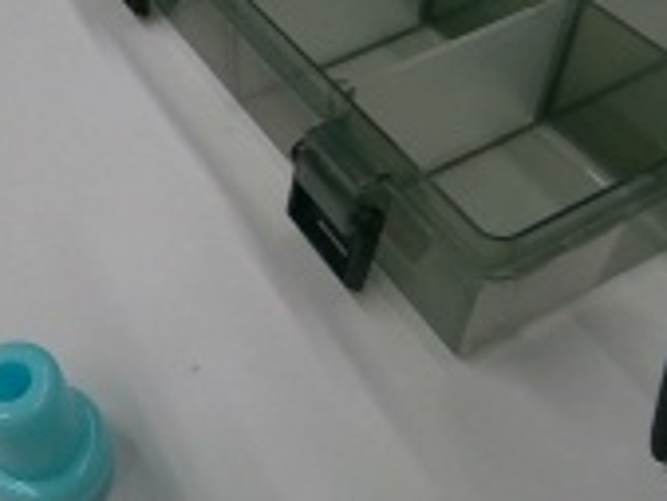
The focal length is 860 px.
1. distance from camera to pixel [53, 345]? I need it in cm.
18.9 cm
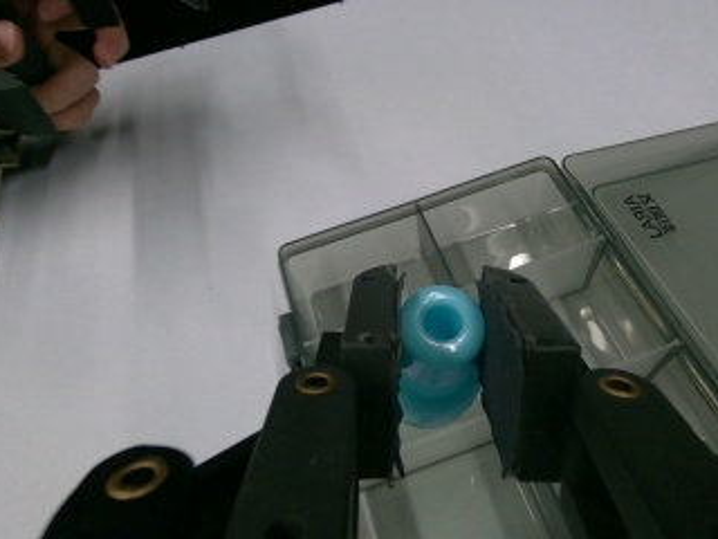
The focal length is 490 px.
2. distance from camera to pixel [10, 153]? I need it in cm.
30.8 cm
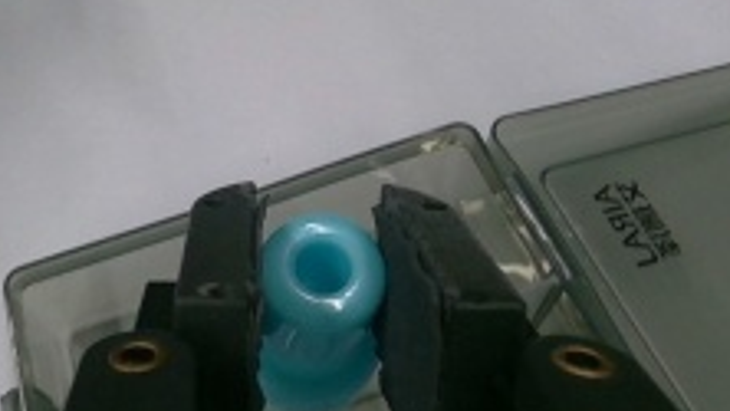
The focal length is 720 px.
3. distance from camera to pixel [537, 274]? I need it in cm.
18.6 cm
